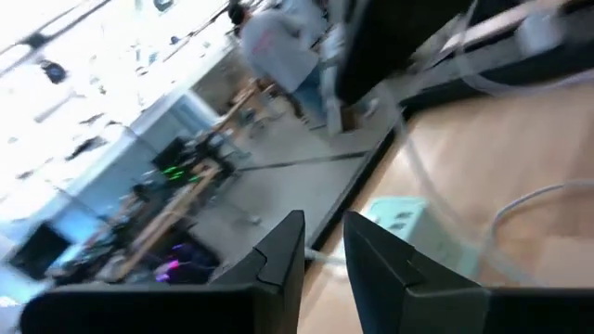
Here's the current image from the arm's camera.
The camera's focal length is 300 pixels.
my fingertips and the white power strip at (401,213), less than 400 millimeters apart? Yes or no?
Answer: Yes
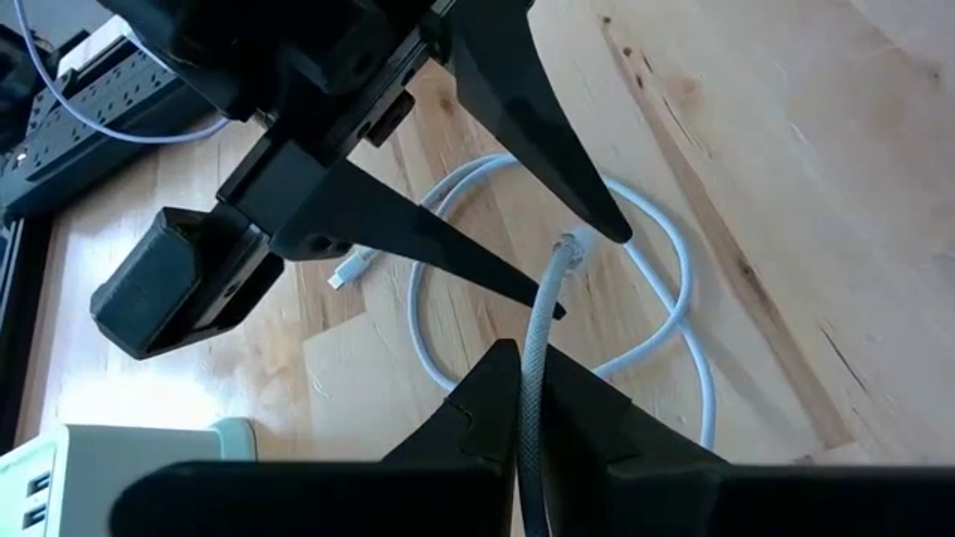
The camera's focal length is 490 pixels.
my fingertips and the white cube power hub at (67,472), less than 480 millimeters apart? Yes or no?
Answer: Yes
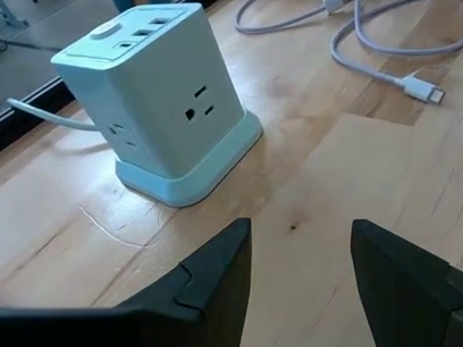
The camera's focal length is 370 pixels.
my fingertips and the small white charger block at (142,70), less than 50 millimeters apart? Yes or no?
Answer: No
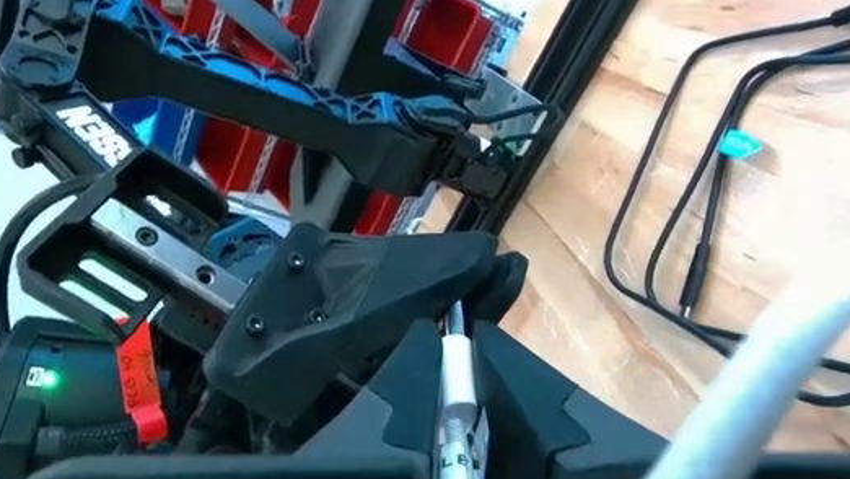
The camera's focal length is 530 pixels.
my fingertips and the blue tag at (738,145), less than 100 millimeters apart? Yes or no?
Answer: No
